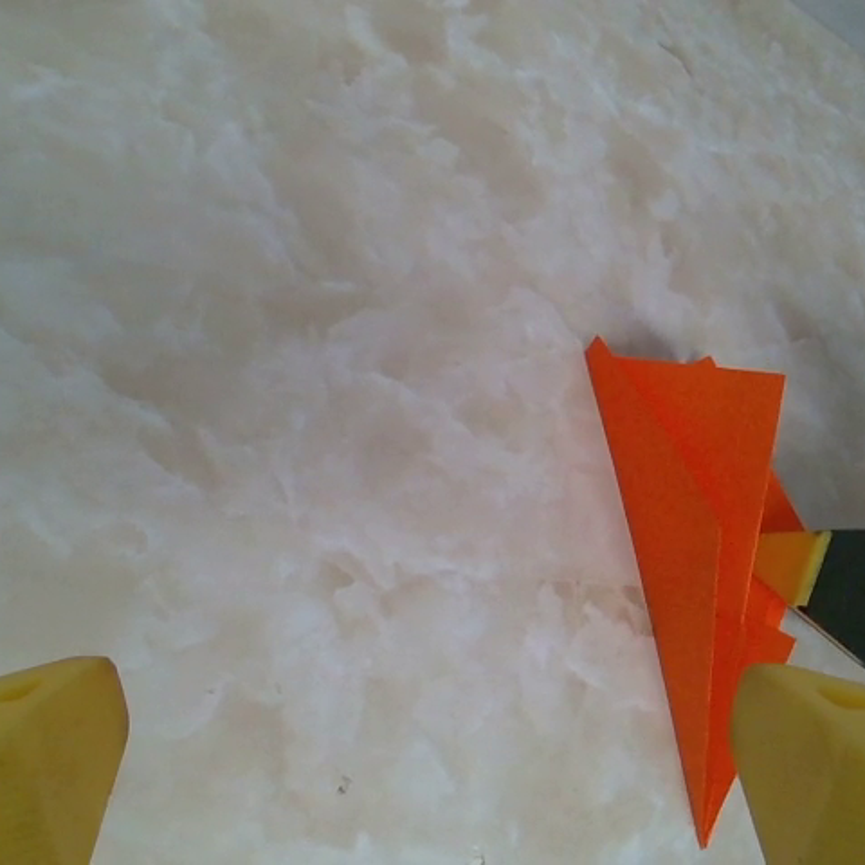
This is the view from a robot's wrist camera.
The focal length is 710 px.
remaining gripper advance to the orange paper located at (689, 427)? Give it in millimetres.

Around 190 mm

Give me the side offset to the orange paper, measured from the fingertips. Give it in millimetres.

Right by 105 mm

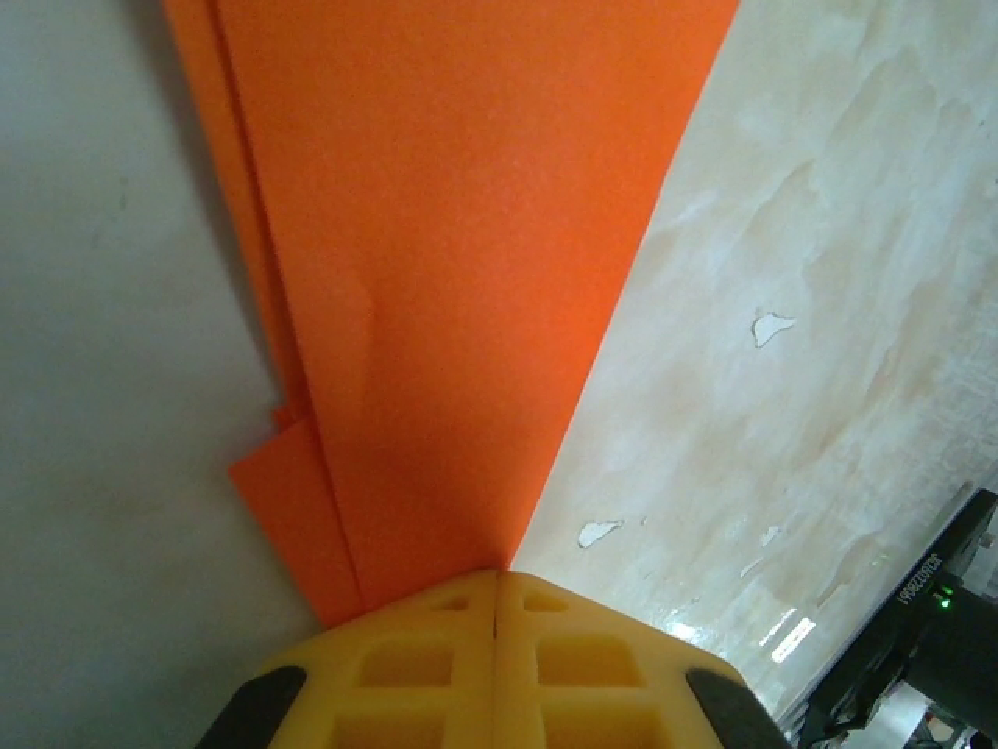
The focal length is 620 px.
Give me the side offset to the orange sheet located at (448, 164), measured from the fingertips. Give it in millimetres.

Left by 5 mm

